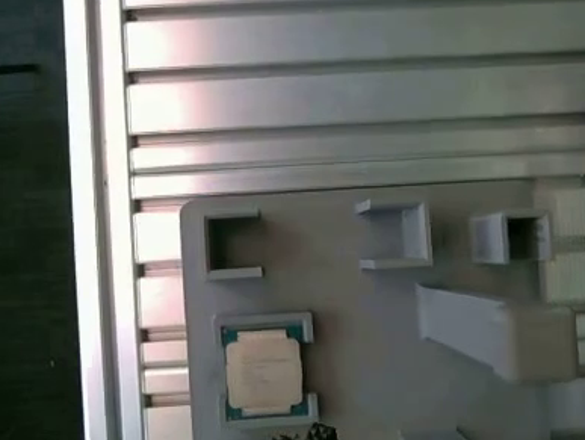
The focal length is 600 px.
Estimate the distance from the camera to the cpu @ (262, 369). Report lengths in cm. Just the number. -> 34.5
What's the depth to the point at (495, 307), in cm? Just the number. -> 24.4
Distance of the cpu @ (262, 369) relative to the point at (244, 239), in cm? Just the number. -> 7.8
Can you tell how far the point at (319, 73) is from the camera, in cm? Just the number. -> 37.9
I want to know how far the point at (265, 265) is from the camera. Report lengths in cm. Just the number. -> 36.4
